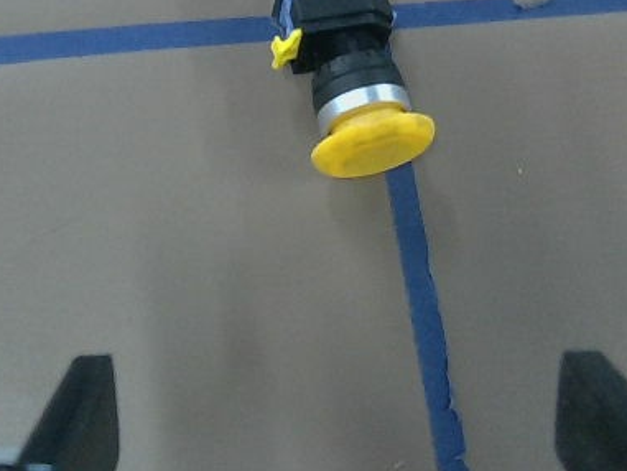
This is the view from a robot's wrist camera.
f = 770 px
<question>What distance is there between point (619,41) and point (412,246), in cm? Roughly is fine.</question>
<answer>~11 centimeters.</answer>
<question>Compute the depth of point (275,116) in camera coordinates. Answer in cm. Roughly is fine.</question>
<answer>~26 centimeters.</answer>
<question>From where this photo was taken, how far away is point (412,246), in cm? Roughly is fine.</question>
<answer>~25 centimeters.</answer>
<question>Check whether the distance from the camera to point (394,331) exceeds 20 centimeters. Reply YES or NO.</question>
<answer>YES.</answer>
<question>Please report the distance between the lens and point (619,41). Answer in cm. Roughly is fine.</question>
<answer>~28 centimeters.</answer>
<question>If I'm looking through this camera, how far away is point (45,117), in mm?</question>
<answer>~244 millimeters.</answer>
